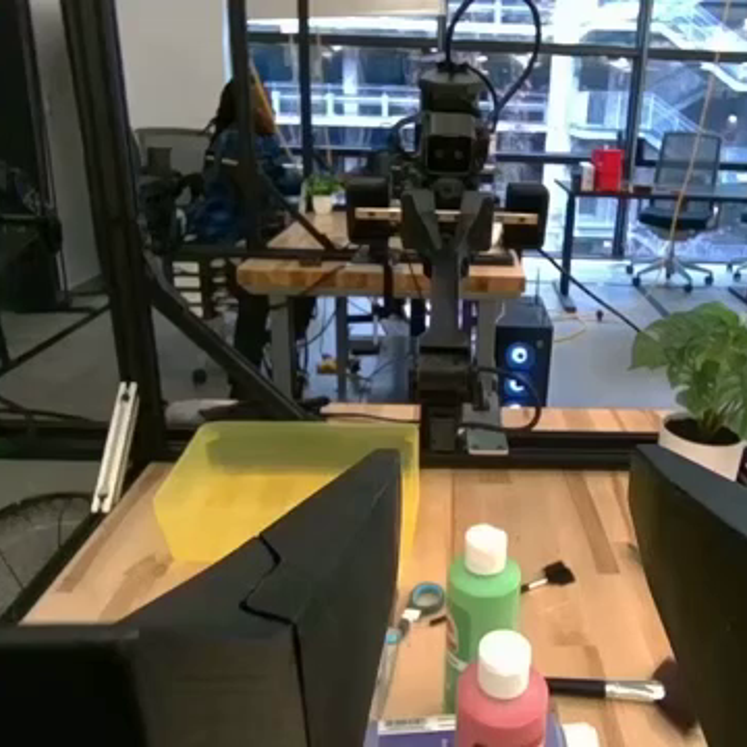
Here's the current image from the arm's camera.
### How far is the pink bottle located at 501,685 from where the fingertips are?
I estimate 0.274 m.

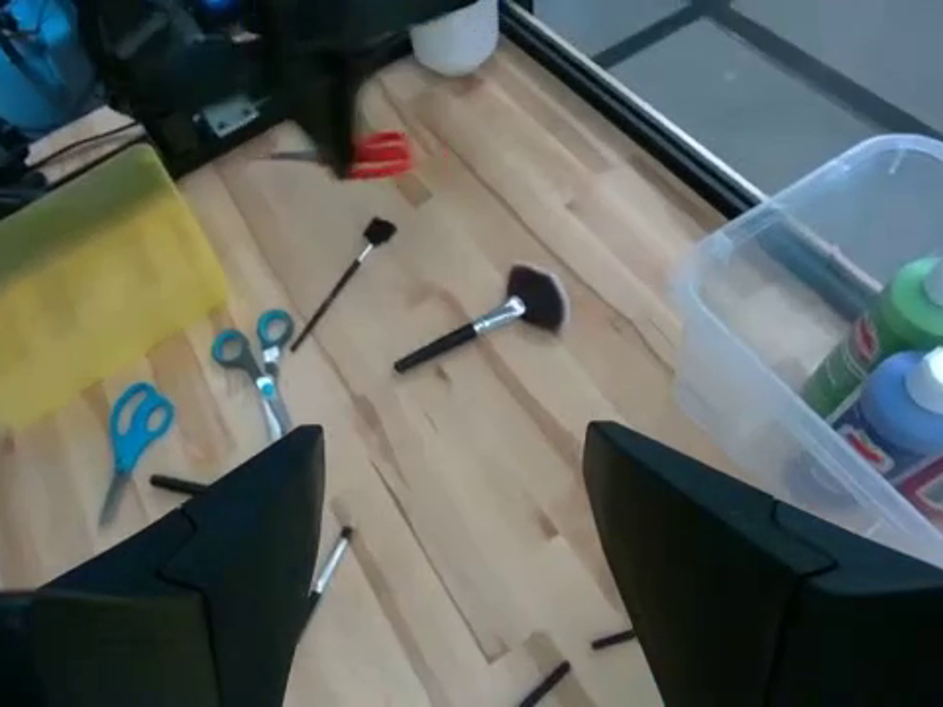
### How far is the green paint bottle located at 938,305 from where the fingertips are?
I estimate 0.341 m.

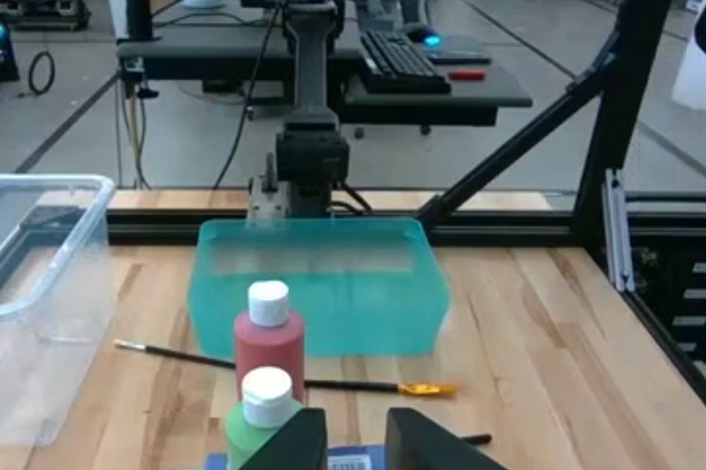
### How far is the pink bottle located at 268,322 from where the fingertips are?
I estimate 0.316 m.

